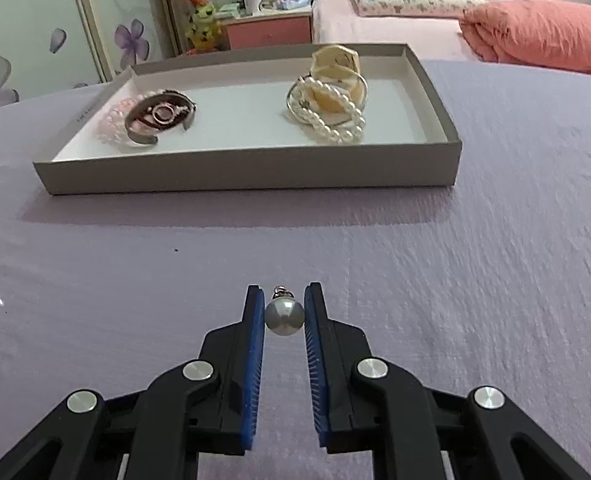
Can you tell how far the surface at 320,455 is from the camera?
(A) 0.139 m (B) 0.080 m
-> A
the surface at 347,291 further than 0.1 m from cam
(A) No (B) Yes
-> B
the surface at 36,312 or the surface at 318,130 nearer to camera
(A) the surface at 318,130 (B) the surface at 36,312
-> B
